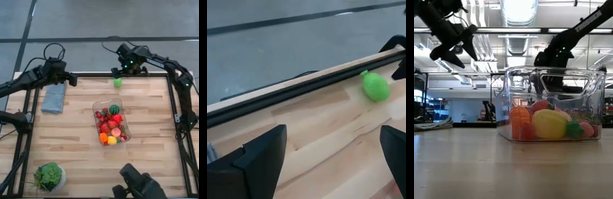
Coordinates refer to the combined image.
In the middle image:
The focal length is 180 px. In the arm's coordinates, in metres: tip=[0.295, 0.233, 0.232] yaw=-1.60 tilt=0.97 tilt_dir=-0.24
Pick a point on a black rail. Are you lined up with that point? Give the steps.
Black rail: pixel (306, 83)
Spot straight below the gripper: (284, 187)
Gap right in the image ≈ 0.020 m
Gap up in the image ≈ 0.195 m
Image right, in the arm's axes = (cos(yaw), sin(yaw)) = (cos(-1.60), sin(-1.60)) = (-0.029, -1.000)
Image up, in the arm's axes = (-sin(yaw), cos(yaw)) = (1.000, -0.029)
Move = gap right · image right + gap up · image up = 0.020 · (-0.029, -1.000) + 0.195 · (1.000, -0.029) = (0.194, -0.026) m
New position = tip + move = (0.295, 0.233) + (0.194, -0.026) = (0.489, 0.207) m
Length of the move = √(0.194² + (-0.026)²) = 0.196 m
Lined up (within 0.02 m)? 0.196 ≥ 0.02, so no
